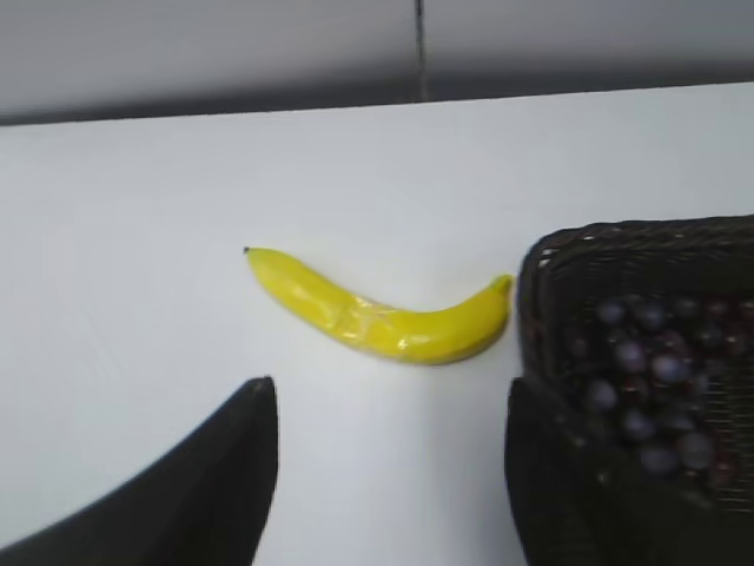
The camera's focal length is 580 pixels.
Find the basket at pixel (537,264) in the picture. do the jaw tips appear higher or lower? Lower.
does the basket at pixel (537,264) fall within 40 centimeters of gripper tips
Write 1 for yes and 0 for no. 1
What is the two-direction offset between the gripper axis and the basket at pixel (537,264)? Right by 8.6 centimeters, then down by 4.2 centimeters.
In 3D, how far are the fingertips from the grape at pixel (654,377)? 30.3 centimeters.
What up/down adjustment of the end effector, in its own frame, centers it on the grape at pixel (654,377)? Down by 12.2 centimeters.
